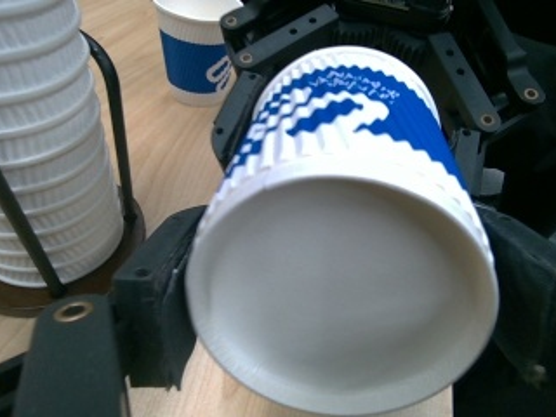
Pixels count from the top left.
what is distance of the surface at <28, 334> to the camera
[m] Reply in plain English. Around 0.211 metres.
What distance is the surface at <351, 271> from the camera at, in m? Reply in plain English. That's 0.068 metres.
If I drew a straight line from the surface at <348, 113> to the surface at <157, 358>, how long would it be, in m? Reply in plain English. They're about 0.059 metres apart.
